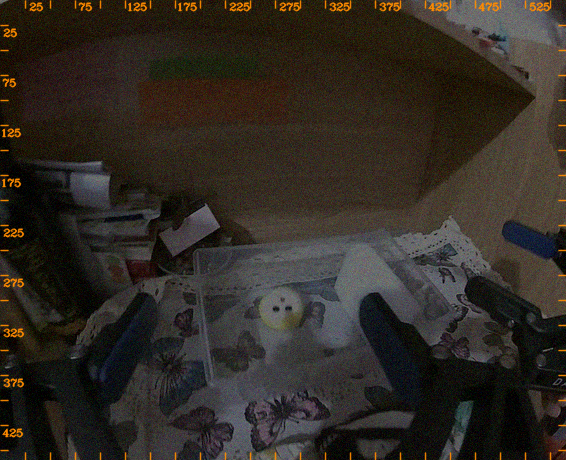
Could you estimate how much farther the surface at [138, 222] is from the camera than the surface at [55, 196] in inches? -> 2.6
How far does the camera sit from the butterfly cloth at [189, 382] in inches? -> 8.8
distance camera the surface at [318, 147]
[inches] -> 15.8
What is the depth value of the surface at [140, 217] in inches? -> 10.0
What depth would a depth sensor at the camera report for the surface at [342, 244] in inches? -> 13.7
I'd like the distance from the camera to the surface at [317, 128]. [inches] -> 15.1
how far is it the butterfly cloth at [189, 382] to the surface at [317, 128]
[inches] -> 14.6
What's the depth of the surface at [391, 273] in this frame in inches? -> 10.9
